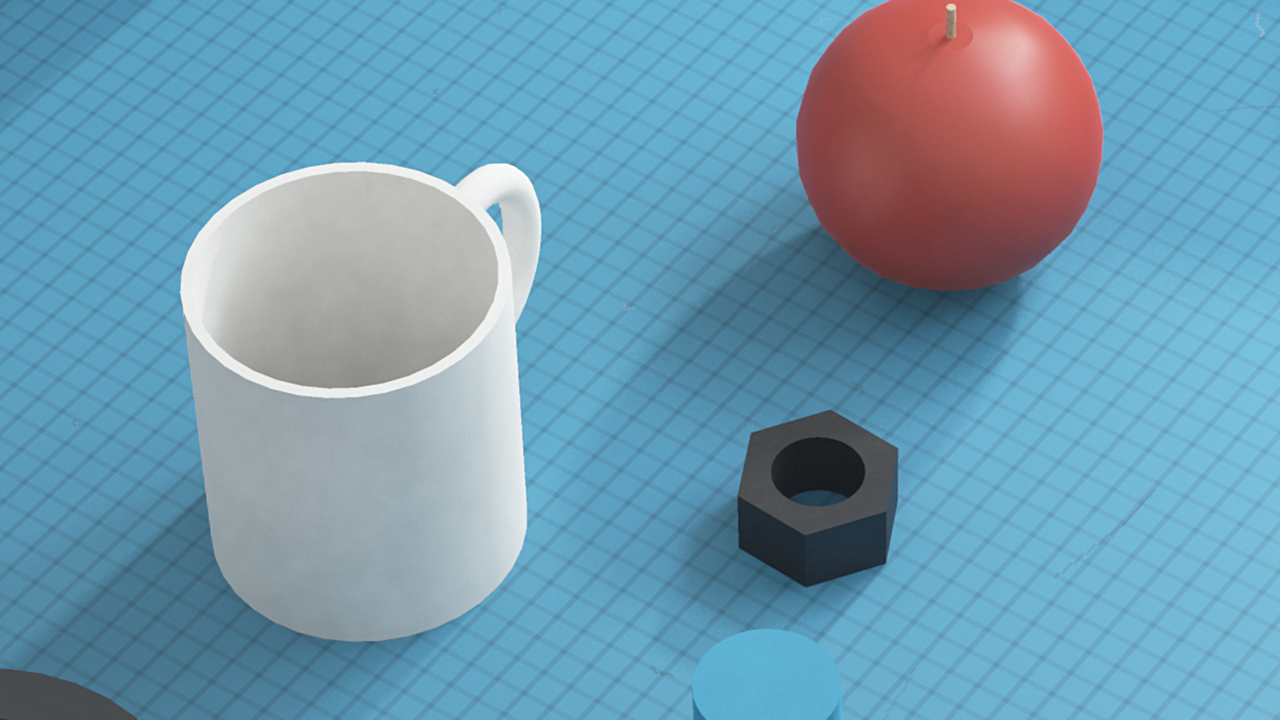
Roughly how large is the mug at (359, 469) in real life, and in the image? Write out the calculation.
Real size ≈ 12.1 cm
Endpoints: (358, 640), (361, 163)
Apparent size = √((361 − 358)² + (640 − 163)²) = 477 px
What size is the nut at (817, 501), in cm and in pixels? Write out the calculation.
Real size ≈ 4.6 cm
Endpoints: (817, 413), (817, 583)
Apparent size = 583 − 413 = 170 px
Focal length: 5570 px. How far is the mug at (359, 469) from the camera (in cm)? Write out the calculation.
Depth = focal length × real size ÷ apparent size = 5570 × 12.1 ÷ 477 = 141.3 cm
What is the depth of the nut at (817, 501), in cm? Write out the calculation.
Depth = focal length × real size ÷ apparent size = 5570 × 4.6 ÷ 170 = 150.7 cm
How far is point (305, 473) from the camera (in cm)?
137.8
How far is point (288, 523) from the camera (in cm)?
139.4
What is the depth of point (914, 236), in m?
1.459
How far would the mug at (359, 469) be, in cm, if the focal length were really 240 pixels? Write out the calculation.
Depth = focal length × real size ÷ apparent size = 240 × 12.1 ÷ 477 = 6.1 cm
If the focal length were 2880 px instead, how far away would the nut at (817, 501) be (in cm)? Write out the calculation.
Depth = focal length × real size ÷ apparent size = 2880 × 4.6 ÷ 170 = 77.9 cm
